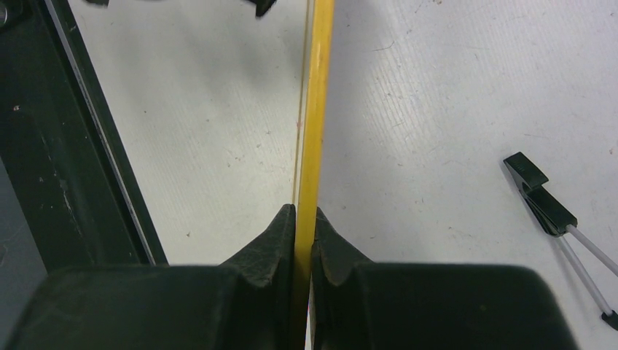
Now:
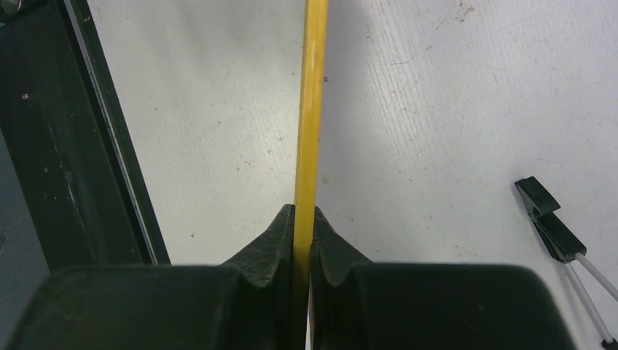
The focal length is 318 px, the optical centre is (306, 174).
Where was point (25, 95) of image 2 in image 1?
[17, 107]
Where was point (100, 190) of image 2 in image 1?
[95, 196]
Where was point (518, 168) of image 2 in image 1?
[506, 145]
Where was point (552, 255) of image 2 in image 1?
[544, 230]
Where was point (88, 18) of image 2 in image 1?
[74, 27]
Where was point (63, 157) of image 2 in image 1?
[56, 165]
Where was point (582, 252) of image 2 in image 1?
[573, 224]
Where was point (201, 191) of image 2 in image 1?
[194, 190]
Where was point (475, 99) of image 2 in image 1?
[458, 79]
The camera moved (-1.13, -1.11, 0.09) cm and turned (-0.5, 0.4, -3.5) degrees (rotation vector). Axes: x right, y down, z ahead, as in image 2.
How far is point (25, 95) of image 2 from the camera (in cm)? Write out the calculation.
In image 1: (17, 107)
Lens distortion: small
With the camera's turn undone = (17, 107) rotated by (0.5, -0.4, 3.5) degrees = (17, 86)
Disparity in y = 86 - 95 = -9 px, too small to triangulate
Estimated depth: about 36.5 cm
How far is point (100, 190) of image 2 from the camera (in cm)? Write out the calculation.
In image 1: (95, 196)
Lens distortion: small
With the camera's turn undone = (95, 196) rotated by (0.5, -0.4, 3.5) degrees = (91, 180)
Disparity in y = 180 - 190 = -10 px
Pixels from centre = 180 - 174 = 6 px
Depth = (focal length * move down - pixels from centre * move ahead) / disparity = (318 * (-1.11) - 6 * 0.09) / (-10) = (-352.98 - 0.54) / (-10) = -353.52 / (-10) = 35.4 cm
